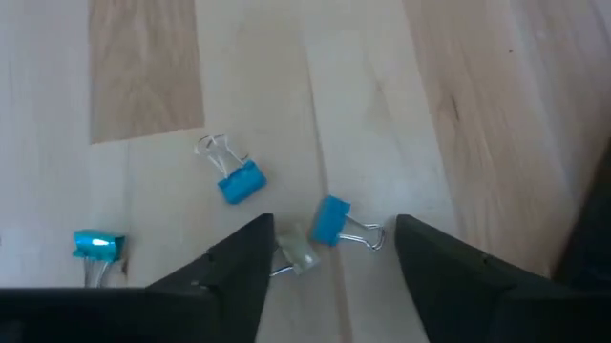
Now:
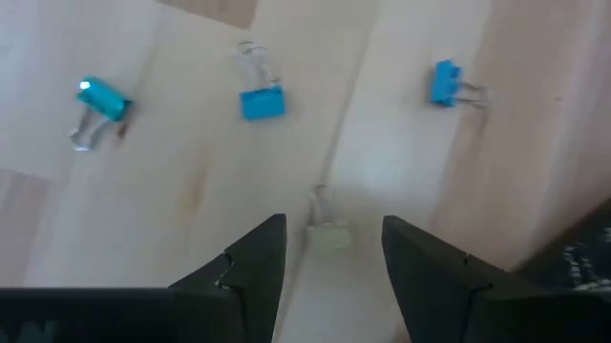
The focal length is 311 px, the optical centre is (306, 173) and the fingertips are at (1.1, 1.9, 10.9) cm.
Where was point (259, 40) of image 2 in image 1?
[215, 131]
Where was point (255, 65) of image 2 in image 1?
[221, 152]
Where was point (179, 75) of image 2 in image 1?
[157, 192]
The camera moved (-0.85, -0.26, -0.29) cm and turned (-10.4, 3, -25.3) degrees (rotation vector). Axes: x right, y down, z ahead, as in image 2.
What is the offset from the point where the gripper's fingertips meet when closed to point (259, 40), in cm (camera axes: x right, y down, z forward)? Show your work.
Match in image 1: (215, 131)
Lens distortion: small
With the camera's turn undone = (215, 131) rotated by (10.4, -3, 25.3) degrees = (234, 30)
Shift in x = 234 − 259 = -25 px
Pixels from centre = 234 − 306 = -72 px
Depth = (focal length × move right − pixels from centre × move ahead) ÷ shift = (311 × (-0.85) − (-72) × (-0.29)) ÷ (-25) = (-264.35 − 20.88) ÷ (-25) = -285.23 ÷ (-25) = 11.4 cm
Right of the camera = (x − centre x) × depth ÷ focal length = (259 − 306) × 11.4 ÷ 311 = -1.7 cm
Down from the camera = (y − centre y) × depth ÷ focal length = (40 − 173) × 11.4 ÷ 311 = -4.9 cm
From the fingertips = (right, down, depth) − fingertips = (-1.7, -4.9, 11.4) − (1.1, 1.9, 10.9) = (-2.8, -6.8, 0.5) cm
Between the fingers? no
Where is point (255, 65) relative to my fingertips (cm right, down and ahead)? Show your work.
Match in image 1: (221, 152)
Lens distortion: small
With the camera's turn undone = (221, 152) rotated by (10.4, -3, 25.3) degrees = (231, 55)
Shift in x = 231 − 255 = -24 px
Pixels from centre = 231 − 306 = -75 px
Depth = (focal length × move right − pixels from centre × move ahead) ÷ shift = (311 × (-0.85) − (-75) × (-0.29)) ÷ (-24) = (-264.35 − 21.75) ÷ (-24) = -286.1 ÷ (-24) = 11.9 cm
Right of the camera = (x − centre x) × depth ÷ focal length = (255 − 306) × 11.9 ÷ 311 = -2.0 cm
Down from the camera = (y − centre y) × depth ÷ focal length = (65 − 173) × 11.9 ÷ 311 = -4.1 cm
From the fingertips = (right, down, depth) − fingertips = (-2.0, -4.1, 11.9) − (1.1, 1.9, 10.9) = (-3.1, -6.0, 1.0) cm
Between the fingers? no
